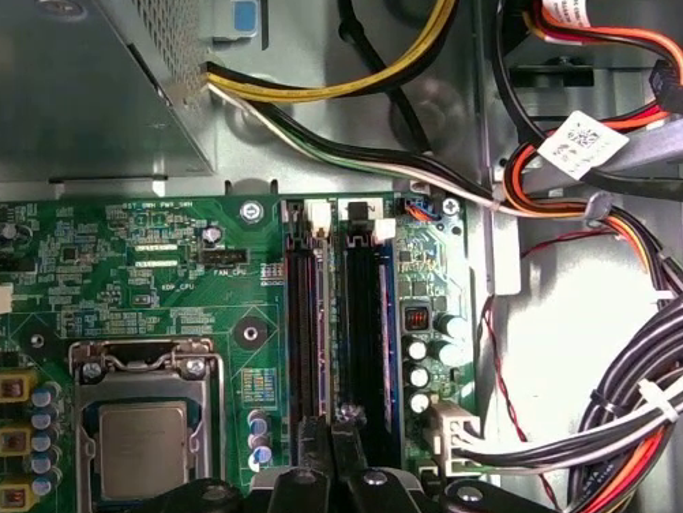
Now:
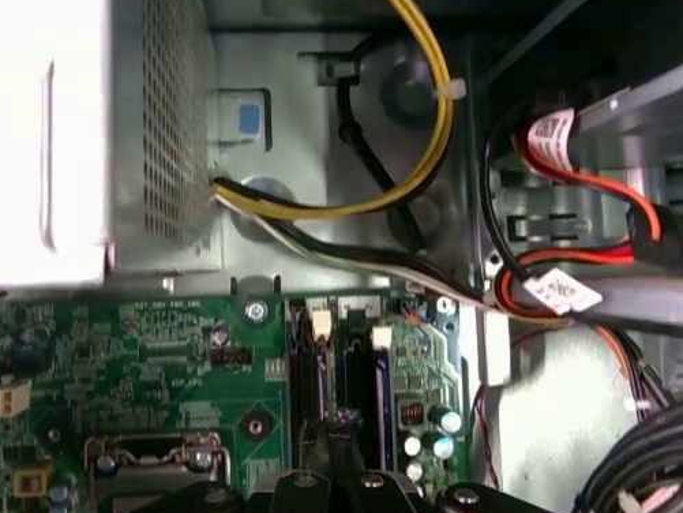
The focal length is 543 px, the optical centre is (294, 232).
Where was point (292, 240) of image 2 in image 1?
[289, 134]
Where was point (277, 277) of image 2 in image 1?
[274, 181]
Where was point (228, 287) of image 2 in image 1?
[222, 189]
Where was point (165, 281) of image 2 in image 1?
[155, 185]
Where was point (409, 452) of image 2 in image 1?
[414, 356]
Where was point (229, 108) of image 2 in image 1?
[224, 5]
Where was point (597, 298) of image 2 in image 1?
[623, 141]
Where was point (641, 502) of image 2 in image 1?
[663, 389]
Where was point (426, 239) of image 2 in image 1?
[431, 143]
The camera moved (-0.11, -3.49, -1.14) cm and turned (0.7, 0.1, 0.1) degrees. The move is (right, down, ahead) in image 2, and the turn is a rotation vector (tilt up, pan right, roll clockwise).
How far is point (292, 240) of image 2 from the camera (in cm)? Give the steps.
In image 1: (289, 134)
Lens distortion: small
With the camera's turn undone = (289, 134) rotated by (-0.7, -0.1, -0.1) degrees = (288, 141)
Disparity in y = 141 - 240 = -99 px
Pixels from centre = 141 - 232 = -91 px
Depth = (focal length × move down - pixels from centre × move ahead) / disparity = (543 × (-3.49) - (-91) × (-1.14)) / (-99) = (-1895.07 - 103.74) / (-99) = -1998.81 / (-99) = 20.2 cm
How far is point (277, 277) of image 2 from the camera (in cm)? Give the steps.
In image 1: (274, 181)
Lens distortion: small
With the camera's turn undone = (274, 181) rotated by (-0.7, -0.1, -0.1) degrees = (273, 188)
Disparity in y = 188 - 277 = -89 px
Pixels from centre = 188 - 232 = -44 px
Depth = (focal length × move down - pixels from centre × move ahead) / disparity = (543 × (-3.49) - (-44) × (-1.14)) / (-89) = (-1895.07 - 50.16) / (-89) = -1945.23 / (-89) = 21.9 cm
